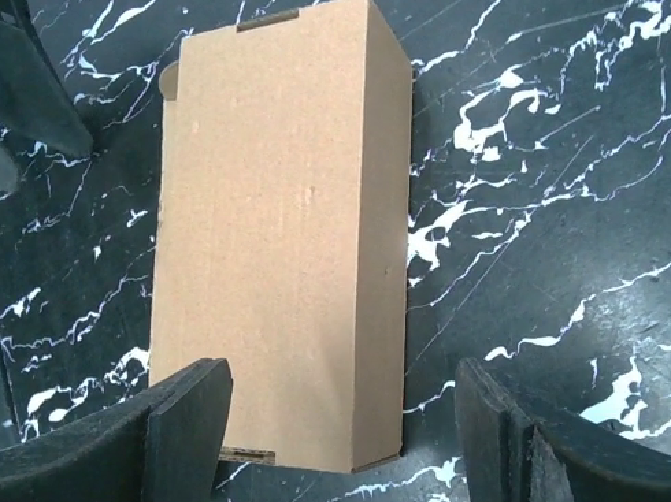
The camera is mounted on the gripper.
Query: Are the gripper fingertips closer than 200mm to the cardboard located at (280, 270)? Answer yes or no.
Result: yes
